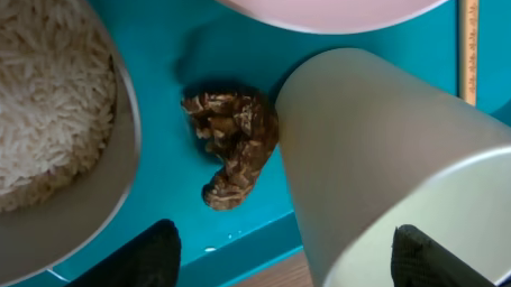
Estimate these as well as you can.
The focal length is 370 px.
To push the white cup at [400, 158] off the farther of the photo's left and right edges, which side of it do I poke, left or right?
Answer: right
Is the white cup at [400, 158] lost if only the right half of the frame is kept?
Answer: no
